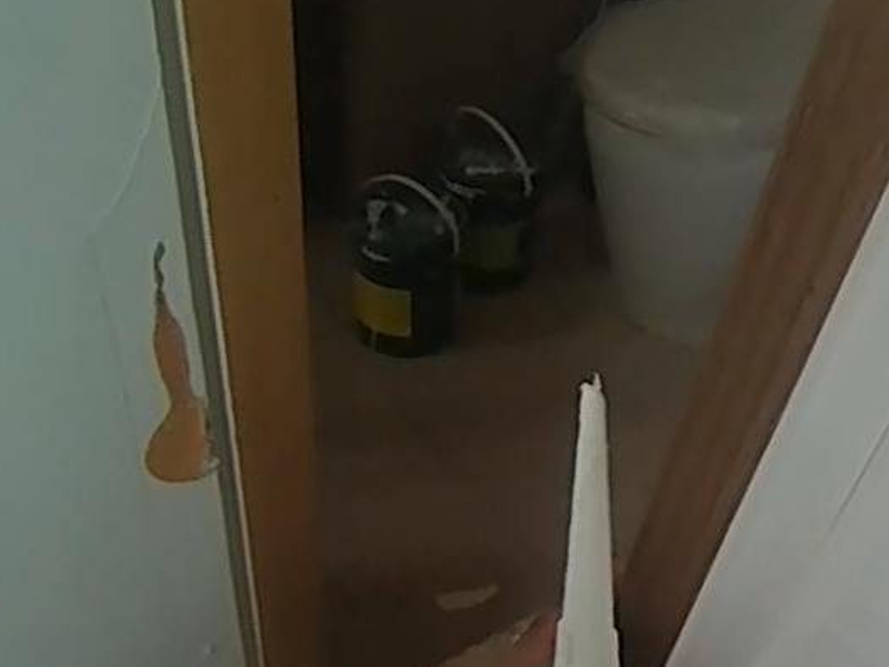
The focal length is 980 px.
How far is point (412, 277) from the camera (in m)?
1.39
